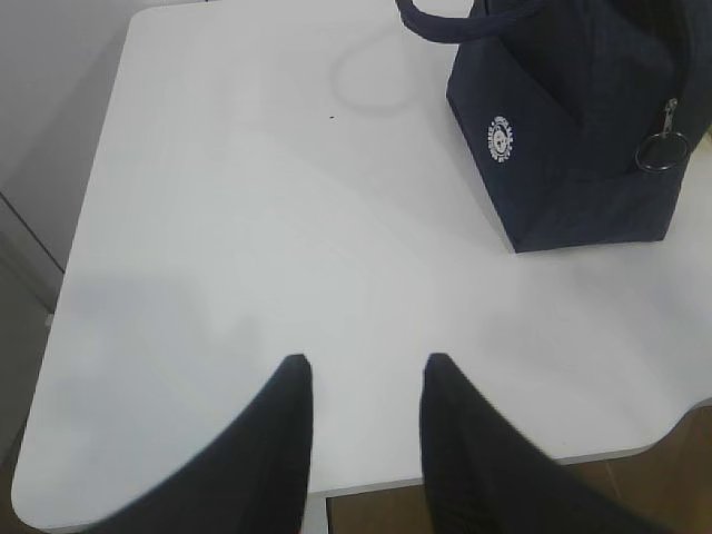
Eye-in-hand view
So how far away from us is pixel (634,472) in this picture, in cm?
The depth is 30.6 centimeters.

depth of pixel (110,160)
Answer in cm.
The depth is 41.5 centimeters.

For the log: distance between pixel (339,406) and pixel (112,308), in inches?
About 6.0 inches apart.

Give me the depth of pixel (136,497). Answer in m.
I'd estimate 0.261 meters.

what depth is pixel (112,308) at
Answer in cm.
Its depth is about 32.9 centimeters.

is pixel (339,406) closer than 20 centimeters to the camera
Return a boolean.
false

